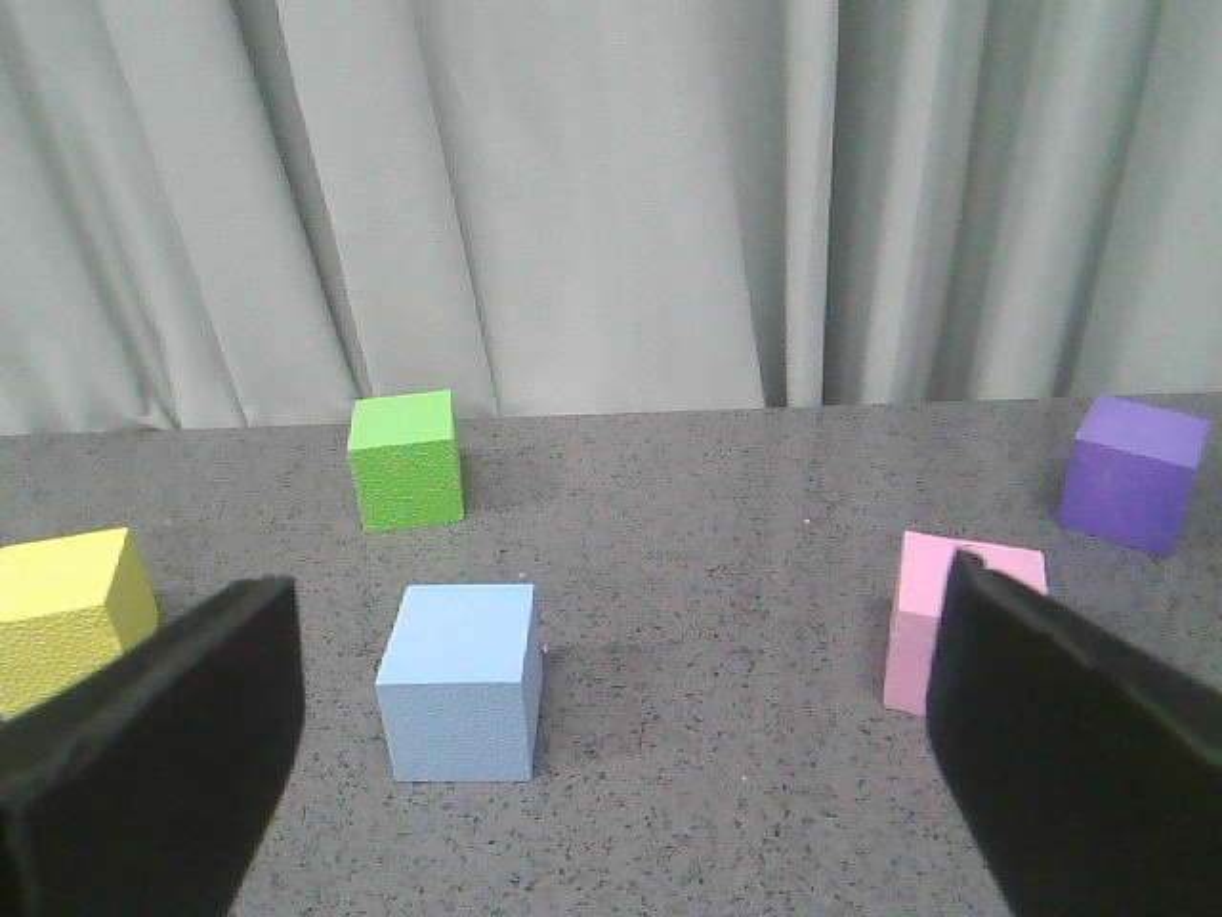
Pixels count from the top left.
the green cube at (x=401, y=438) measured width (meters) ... 0.061
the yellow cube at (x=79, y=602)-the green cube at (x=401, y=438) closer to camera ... yellow cube
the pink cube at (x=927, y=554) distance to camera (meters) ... 0.441
